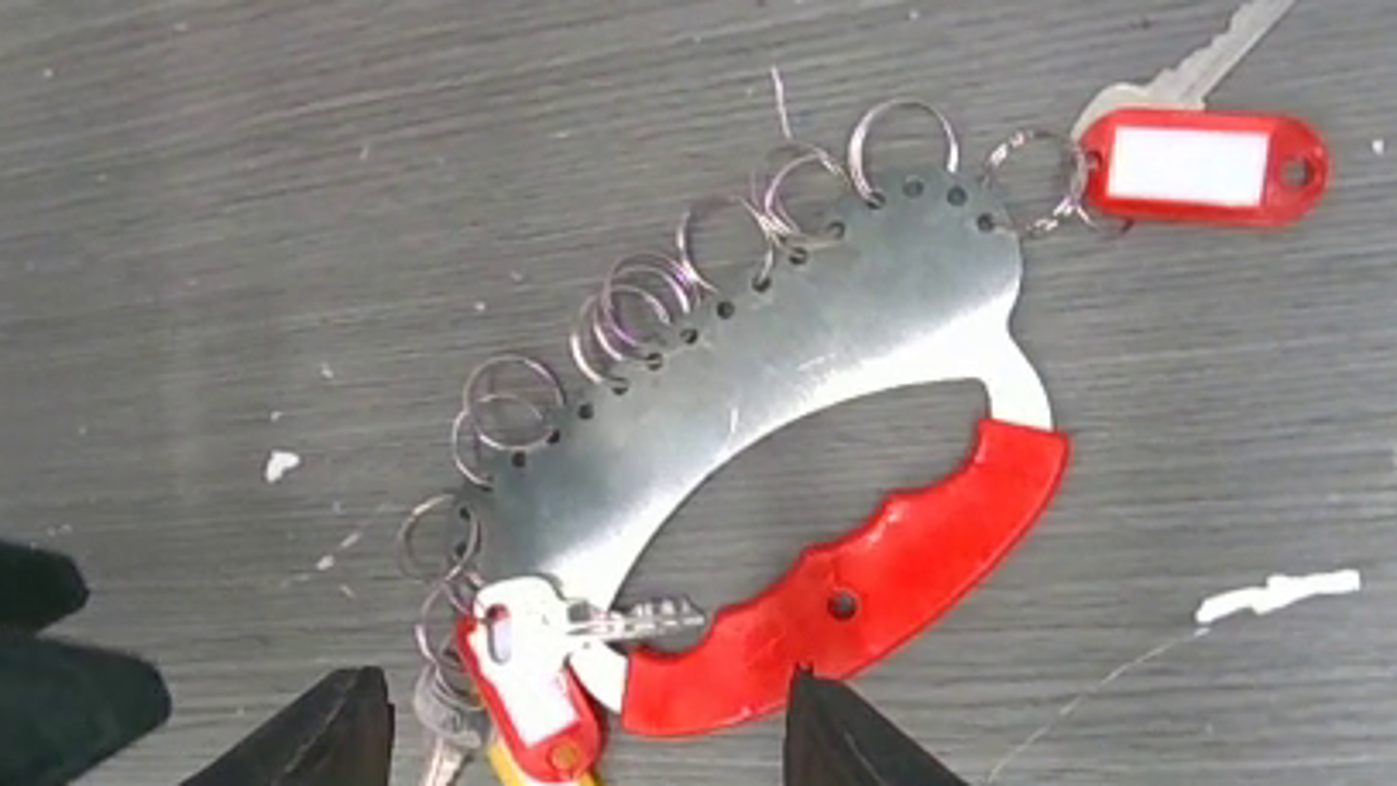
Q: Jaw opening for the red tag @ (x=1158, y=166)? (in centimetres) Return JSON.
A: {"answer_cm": 2.2}
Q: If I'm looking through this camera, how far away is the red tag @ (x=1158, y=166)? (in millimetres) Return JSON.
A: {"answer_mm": 275}
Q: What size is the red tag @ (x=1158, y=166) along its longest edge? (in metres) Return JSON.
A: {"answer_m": 0.046}
